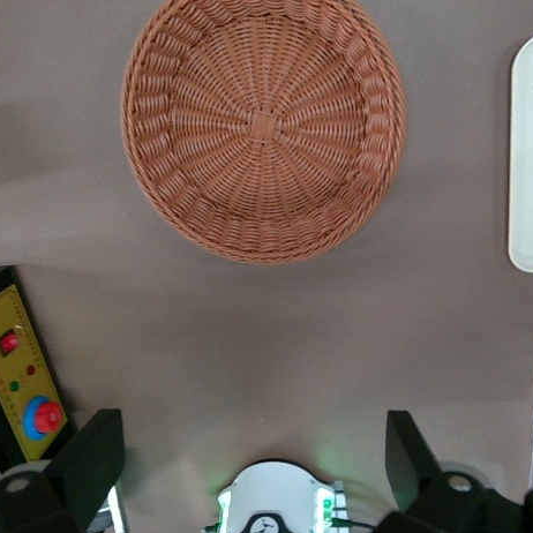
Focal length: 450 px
<question>Estimate the distance between the camera and the basket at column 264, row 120.
(A) 494 millimeters
(B) 280 millimeters</question>
<answer>(A) 494 millimeters</answer>
<question>From what the wrist cam shows, up or down to be dead-on the basket?
(A) down
(B) up</question>
<answer>(B) up</answer>
